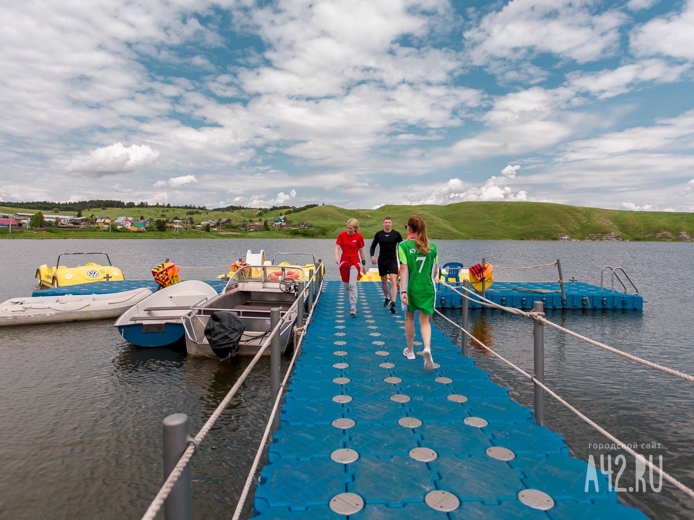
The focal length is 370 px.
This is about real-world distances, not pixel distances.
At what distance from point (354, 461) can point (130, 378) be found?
26.6 feet

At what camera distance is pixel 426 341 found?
611 cm

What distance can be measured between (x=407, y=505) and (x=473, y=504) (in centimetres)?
54

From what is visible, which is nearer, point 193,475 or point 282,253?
point 193,475

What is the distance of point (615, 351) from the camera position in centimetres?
309

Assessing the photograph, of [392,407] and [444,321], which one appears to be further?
[444,321]

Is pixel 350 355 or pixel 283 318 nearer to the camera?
pixel 283 318

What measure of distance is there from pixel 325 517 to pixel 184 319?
8.13 m

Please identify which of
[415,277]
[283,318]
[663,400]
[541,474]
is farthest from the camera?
[663,400]

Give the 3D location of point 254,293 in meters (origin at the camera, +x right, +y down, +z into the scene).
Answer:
(-3.33, 1.22, 13.36)

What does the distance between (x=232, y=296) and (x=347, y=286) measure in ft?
14.2

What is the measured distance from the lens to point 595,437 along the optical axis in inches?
267

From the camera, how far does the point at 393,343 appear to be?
7.86 m

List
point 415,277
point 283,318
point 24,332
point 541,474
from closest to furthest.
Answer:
point 541,474 → point 283,318 → point 415,277 → point 24,332

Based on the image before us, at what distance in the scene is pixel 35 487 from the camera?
5297 millimetres

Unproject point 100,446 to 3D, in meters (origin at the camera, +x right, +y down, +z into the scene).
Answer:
(-4.19, 3.16, 6.32)

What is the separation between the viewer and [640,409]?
795 centimetres

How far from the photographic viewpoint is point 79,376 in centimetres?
946

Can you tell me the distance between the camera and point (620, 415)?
25.3 ft

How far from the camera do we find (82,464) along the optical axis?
581 centimetres

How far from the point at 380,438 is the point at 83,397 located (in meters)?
7.50

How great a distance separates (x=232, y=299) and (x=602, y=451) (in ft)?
33.8

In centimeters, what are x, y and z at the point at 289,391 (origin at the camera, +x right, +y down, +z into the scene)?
(-83, 191, 540)
